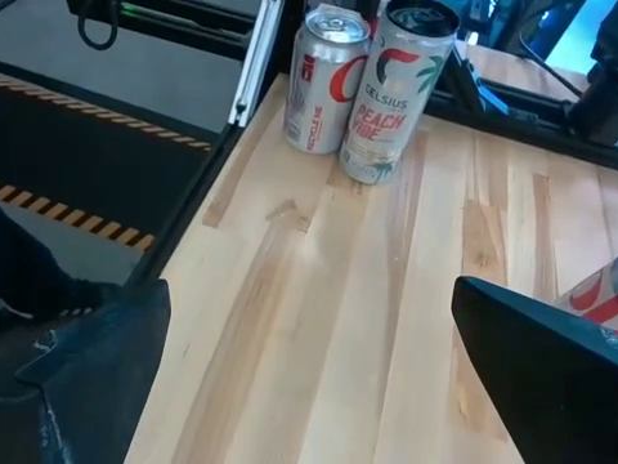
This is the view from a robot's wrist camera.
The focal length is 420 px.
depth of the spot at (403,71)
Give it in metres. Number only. 0.313
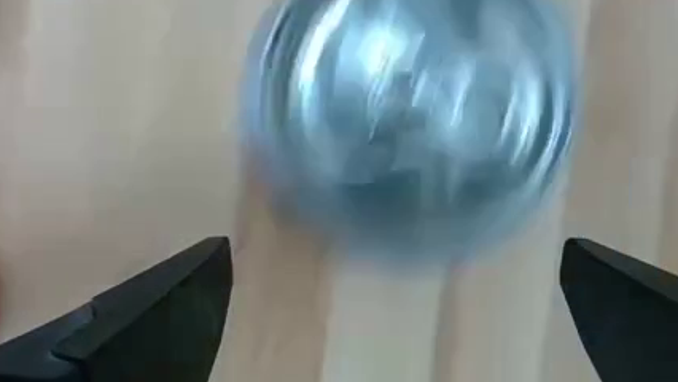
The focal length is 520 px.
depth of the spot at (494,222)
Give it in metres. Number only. 0.211
